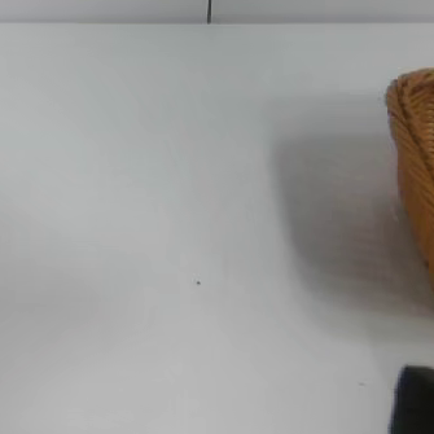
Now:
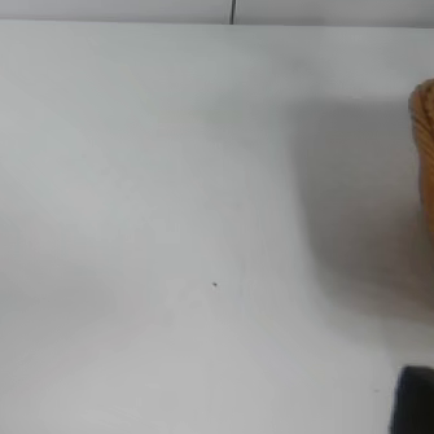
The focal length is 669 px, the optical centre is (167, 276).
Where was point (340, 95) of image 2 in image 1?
[317, 91]
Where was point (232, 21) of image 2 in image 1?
[210, 19]
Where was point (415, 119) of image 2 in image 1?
[392, 114]
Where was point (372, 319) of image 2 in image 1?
[355, 313]
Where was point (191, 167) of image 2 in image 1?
[171, 167]
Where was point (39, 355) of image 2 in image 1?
[24, 359]
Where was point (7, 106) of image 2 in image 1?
out of view
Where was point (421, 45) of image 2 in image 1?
[397, 41]
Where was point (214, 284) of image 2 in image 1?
[197, 283]
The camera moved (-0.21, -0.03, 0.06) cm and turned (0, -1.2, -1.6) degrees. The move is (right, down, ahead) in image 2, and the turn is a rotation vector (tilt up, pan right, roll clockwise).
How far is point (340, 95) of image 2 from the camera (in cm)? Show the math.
Match in image 1: (317, 91)
Lens distortion: small
With the camera's turn undone = (317, 91) rotated by (0, 1.2, 1.6) degrees = (337, 95)
Shift in x = 337 - 340 = -3 px, too small to triangulate
Depth ~ 61.2 cm
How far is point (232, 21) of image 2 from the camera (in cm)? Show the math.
Match in image 1: (210, 19)
Lens distortion: small
With the camera's turn undone = (210, 19) rotated by (0, 1.2, 1.6) degrees = (231, 20)
Shift in x = 231 - 232 = -1 px, too small to triangulate
Depth ~ 68.8 cm
